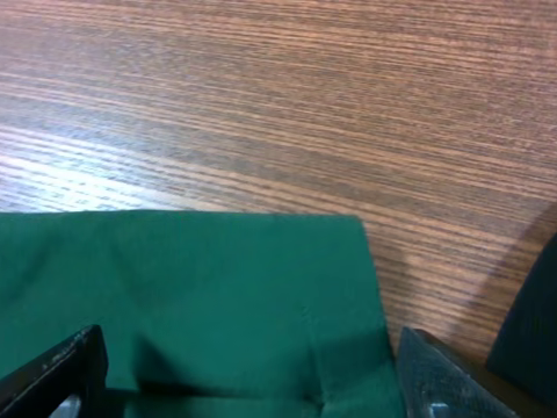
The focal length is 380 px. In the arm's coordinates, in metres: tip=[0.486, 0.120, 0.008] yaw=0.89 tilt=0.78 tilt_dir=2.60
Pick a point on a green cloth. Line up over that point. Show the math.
Green cloth: pixel (230, 297)
Going straight down, the gripper lands at: (266, 345)
Error right in the image ≈ -0.011 m
Error up in the image ≈ 0.013 m
Image right, in the arm's axes = (cos(yaw), sin(yaw)) = (cos(0.89), sin(0.89)) = (0.629, 0.777)
Image up, in the arm's axes = (-sin(yaw), cos(yaw)) = (-0.777, 0.629)
Move = error right × image right + error up × image up = -0.011 × (0.629, 0.777) + 0.013 × (-0.777, 0.629) = (-0.017, 0.000) m
New position = tip + move = (0.486, 0.120) + (-0.017, 0.000) = (0.469, 0.120) m
Distance to move = √((-0.017)² + 0.000²) = 0.017 m
Lined up to begin with (within 0.02 m)? 0.017 < 0.02, so yes
